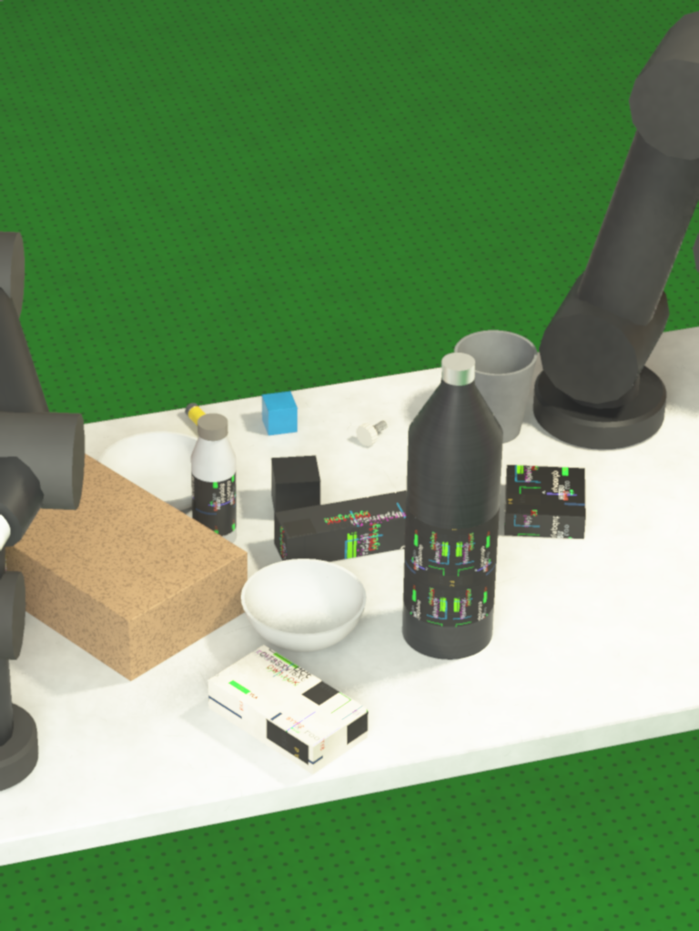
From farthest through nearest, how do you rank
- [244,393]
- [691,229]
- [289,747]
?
[691,229] → [244,393] → [289,747]

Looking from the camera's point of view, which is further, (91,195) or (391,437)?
(91,195)

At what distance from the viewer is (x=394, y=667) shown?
108.16 inches

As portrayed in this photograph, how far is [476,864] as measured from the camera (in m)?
3.457

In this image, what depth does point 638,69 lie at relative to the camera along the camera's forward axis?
5.142 metres

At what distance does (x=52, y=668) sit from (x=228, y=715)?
0.186 m

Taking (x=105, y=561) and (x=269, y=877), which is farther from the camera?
(x=269, y=877)

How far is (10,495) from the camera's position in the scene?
88.79 inches

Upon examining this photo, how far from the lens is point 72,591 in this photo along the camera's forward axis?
2732 millimetres

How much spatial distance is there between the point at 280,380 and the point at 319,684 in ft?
5.485

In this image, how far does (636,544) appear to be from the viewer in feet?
9.558

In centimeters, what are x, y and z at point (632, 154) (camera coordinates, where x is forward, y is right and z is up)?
(289.0, 28.2, 31.1)

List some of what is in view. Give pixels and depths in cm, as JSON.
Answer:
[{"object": "bolt", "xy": [369, 432], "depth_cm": 303.3}, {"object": "bowl", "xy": [303, 604], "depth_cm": 281.3}]

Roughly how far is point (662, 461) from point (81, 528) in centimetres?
63.5

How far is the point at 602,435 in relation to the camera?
9.954ft

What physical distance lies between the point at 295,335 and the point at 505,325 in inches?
12.78

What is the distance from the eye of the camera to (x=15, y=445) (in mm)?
2277

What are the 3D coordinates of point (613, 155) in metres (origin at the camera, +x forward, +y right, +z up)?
(4.883, 0.446, 0.523)
